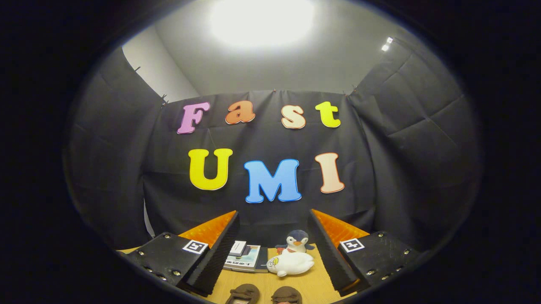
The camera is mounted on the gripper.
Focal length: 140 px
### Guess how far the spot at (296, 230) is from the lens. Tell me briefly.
Maybe 520 mm.

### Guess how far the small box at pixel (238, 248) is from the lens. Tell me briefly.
Maybe 523 mm.

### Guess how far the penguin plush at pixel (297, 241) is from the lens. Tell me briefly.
Maybe 480 mm.

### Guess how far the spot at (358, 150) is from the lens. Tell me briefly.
Maybe 862 mm.

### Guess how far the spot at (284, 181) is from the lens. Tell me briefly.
Maybe 865 mm.

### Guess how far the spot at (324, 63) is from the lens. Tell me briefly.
Maybe 1578 mm.

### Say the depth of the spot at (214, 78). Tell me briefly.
About 1859 mm.

